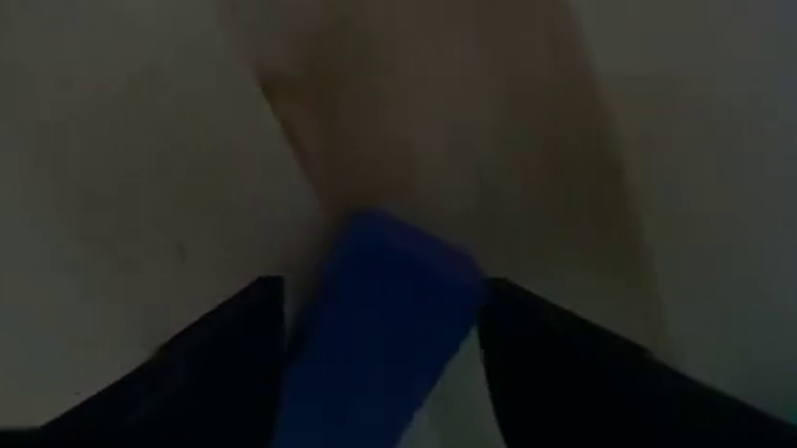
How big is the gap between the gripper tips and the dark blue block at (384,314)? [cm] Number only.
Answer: 1.2
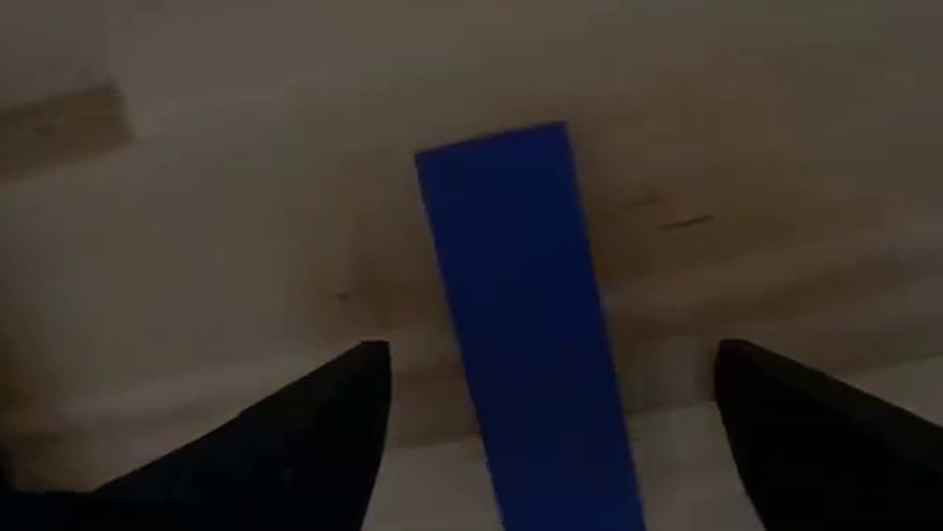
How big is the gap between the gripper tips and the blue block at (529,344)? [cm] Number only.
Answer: 0.7
